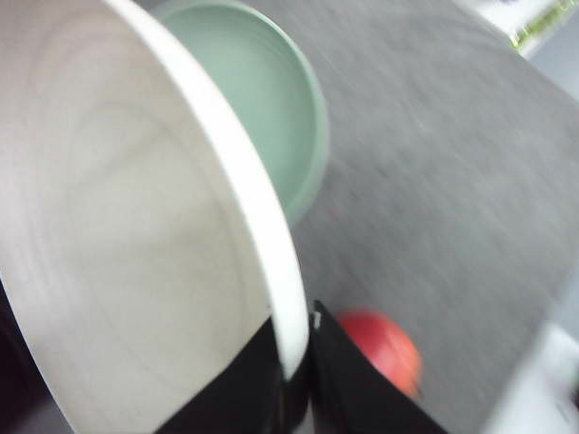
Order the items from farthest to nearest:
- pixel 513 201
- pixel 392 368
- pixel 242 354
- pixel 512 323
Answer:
pixel 513 201
pixel 512 323
pixel 392 368
pixel 242 354

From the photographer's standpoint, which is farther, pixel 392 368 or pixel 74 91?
pixel 392 368

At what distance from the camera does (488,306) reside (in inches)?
18.10

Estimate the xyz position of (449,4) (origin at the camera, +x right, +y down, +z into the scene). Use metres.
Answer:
(0.263, -0.351, 0.707)

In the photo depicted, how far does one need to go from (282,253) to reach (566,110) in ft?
2.375

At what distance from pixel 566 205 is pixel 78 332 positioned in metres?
0.581

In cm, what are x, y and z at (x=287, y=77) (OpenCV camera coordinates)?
(-0.2, -10.7, 33.2)

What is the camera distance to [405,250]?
46.7 cm

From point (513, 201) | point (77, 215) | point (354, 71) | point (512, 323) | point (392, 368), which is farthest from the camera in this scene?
point (354, 71)

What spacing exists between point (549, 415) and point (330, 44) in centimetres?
50.3

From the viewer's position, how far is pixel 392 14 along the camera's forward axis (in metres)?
0.656

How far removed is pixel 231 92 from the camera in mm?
366

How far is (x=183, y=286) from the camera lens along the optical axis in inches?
6.12

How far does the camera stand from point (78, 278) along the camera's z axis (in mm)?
204

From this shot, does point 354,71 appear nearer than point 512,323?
No

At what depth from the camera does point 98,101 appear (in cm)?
14.8

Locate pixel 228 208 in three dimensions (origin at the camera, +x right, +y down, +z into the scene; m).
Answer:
(-0.018, -0.002, 0.128)

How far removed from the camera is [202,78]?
89mm

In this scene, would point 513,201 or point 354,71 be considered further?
point 354,71

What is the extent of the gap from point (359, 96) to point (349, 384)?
1.693 ft

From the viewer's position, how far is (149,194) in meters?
0.150

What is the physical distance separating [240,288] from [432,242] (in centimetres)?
38.8

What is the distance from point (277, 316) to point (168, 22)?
1.081 feet
